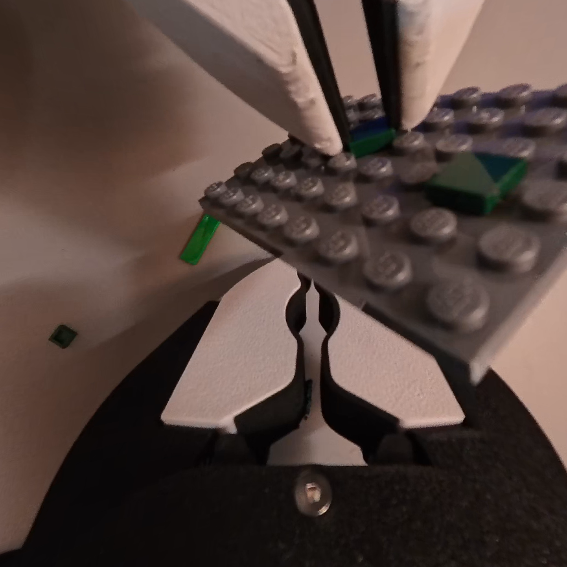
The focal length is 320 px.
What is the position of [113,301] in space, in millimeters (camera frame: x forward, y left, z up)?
(162, 81, -8)

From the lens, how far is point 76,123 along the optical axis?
6.38 inches

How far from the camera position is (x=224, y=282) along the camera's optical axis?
16.4 cm

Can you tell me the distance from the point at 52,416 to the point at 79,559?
14.0 centimetres

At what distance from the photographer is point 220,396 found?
71 mm

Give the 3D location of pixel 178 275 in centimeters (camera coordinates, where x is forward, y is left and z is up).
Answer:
(16.3, 5.1, 0.5)

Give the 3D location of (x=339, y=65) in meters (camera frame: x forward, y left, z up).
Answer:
(0.165, -0.031, 0.119)

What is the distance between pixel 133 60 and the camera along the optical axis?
163 mm

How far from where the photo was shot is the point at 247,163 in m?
0.07

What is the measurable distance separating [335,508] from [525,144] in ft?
0.19

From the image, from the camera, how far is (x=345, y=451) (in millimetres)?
164

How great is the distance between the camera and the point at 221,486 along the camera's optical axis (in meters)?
0.05

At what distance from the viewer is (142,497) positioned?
0.173 feet

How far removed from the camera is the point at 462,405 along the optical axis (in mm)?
64

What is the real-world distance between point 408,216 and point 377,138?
0.066 feet

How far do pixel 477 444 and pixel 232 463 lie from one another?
0.05m

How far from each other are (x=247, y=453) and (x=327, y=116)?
60mm
